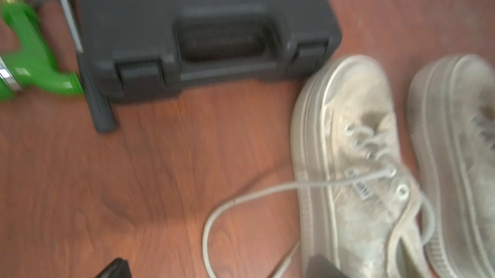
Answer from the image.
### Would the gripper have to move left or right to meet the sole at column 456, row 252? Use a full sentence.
Measured against the claw, the sole at column 456, row 252 lies right.

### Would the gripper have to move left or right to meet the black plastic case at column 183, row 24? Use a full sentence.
Measured against the claw, the black plastic case at column 183, row 24 lies left.

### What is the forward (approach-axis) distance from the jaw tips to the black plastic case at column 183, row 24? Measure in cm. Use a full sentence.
Counting only the direction the gripper points, the black plastic case at column 183, row 24 is ahead of the jaw tips by 14.0 cm.

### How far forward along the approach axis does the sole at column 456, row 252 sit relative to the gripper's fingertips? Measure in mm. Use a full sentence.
Measured along the approach axis, the fingertips are short of the sole at column 456, row 252 by 74 mm.

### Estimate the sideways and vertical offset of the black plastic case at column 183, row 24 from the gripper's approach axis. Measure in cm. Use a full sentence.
The alignment correction needed for the black plastic case at column 183, row 24 in gripper coordinates is 3.2 cm to the left and 9.8 cm up.

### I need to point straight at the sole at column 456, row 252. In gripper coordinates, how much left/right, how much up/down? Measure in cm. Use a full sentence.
The in-plane displacement from the gripper axis to the sole at column 456, row 252 amounts to 23.5 cm to the right and 9.0 cm down.

